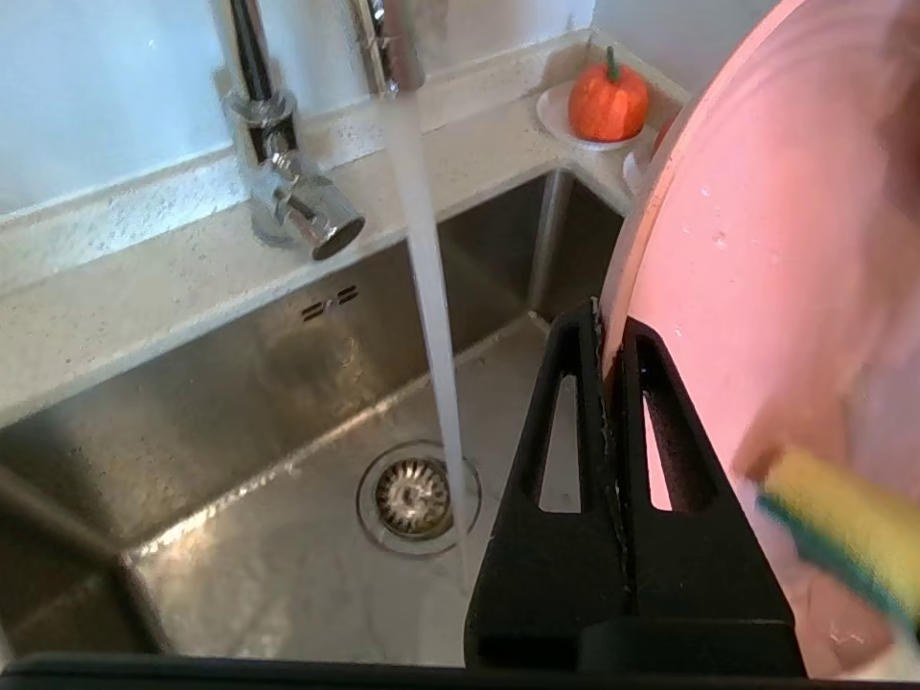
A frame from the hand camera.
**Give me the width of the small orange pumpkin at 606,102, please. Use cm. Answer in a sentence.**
The breadth of the small orange pumpkin at 606,102 is about 8.3 centimetres.

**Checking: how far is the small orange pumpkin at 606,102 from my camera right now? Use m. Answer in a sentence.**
The small orange pumpkin at 606,102 appears at a camera distance of 0.574 metres.

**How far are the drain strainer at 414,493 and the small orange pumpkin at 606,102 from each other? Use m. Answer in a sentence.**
The vector from the drain strainer at 414,493 to the small orange pumpkin at 606,102 has a length of 0.420 metres.

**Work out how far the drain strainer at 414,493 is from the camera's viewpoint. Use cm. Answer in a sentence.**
The drain strainer at 414,493 has a depth from the camera of 63.7 centimetres.

